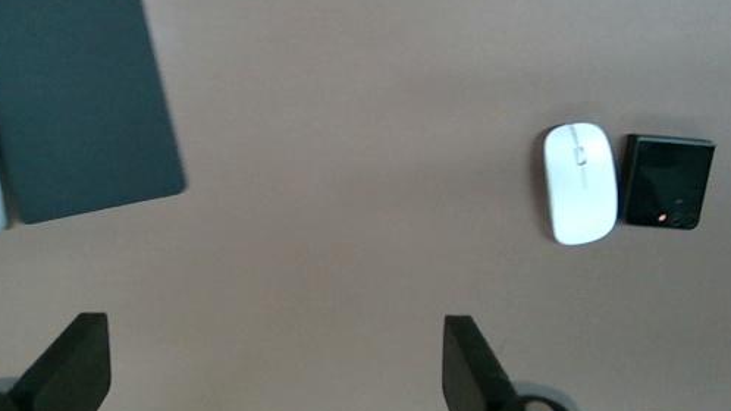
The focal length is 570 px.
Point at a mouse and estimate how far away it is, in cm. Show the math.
Position in the image: (579, 154)
Edge pixels: (575, 124), (588, 241)
Apparent size = √((588 - 575)² + (241 - 124)²) = 118 px
True size ≈ 10.8 cm
Distance from the camera = focal length × true size / apparent size = 570 × 10.8 / 118 = 52.2 cm
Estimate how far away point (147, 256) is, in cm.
52.8
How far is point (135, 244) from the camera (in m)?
0.526
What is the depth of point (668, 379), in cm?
55.5
